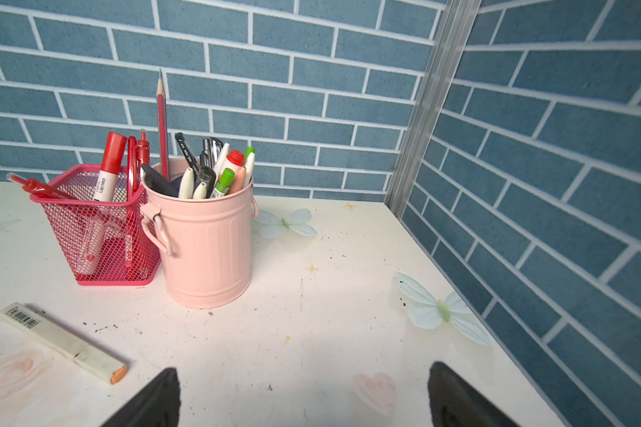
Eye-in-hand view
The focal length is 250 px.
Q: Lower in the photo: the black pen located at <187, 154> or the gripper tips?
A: The gripper tips.
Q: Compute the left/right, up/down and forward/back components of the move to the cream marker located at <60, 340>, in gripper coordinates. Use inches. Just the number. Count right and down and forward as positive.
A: (-7.8, 3.2, 3.3)
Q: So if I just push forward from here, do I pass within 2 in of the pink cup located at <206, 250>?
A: No.
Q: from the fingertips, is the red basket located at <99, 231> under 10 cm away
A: No.
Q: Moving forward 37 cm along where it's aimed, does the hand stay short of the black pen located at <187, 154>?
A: No.
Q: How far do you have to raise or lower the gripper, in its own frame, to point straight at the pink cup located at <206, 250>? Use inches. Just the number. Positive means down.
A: 1.1
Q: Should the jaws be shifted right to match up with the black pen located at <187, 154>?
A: No.
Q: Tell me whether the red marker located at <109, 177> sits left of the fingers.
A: Yes.
